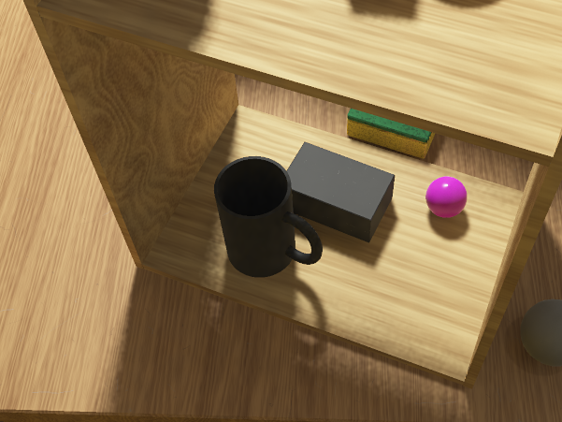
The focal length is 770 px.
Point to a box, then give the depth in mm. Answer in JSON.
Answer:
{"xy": [339, 191], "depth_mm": 723}

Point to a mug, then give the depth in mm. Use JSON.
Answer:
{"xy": [266, 233], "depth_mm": 661}

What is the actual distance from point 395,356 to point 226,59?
0.341 meters

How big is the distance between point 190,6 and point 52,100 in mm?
448

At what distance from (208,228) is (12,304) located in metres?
0.194

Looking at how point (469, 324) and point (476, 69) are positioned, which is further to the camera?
point (469, 324)

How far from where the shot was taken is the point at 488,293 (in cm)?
70.1

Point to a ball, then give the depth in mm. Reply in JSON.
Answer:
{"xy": [446, 196], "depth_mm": 719}

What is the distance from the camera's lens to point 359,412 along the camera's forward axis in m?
0.655

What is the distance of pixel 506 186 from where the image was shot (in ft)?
2.511

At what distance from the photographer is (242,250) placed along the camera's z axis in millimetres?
687

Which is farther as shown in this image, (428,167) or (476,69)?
(428,167)

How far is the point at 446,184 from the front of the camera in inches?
28.43

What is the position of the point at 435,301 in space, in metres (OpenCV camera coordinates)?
(0.141, 0.083, 0.699)

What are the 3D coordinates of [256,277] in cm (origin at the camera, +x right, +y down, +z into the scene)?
(-2.3, 6.2, 72.3)

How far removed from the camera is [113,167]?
0.627 m

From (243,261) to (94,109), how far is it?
0.205 metres

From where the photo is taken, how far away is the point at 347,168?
2.419 ft

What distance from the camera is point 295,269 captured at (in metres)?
0.726
